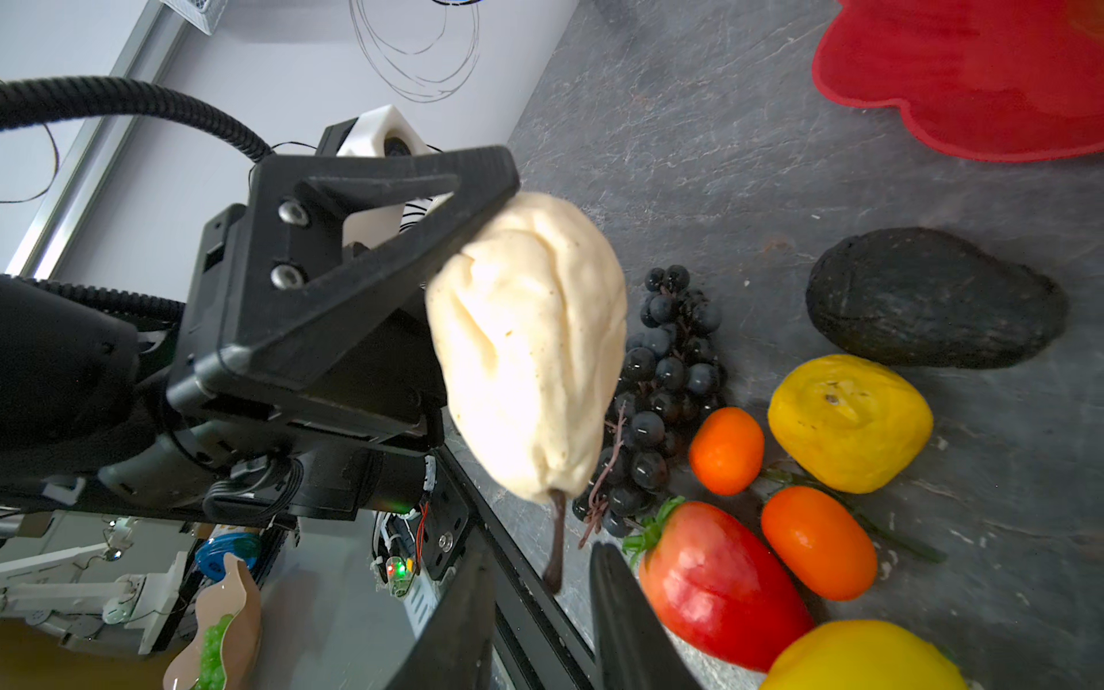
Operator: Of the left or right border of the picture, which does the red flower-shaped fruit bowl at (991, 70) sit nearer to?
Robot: right
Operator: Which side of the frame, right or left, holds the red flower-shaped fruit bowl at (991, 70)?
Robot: right
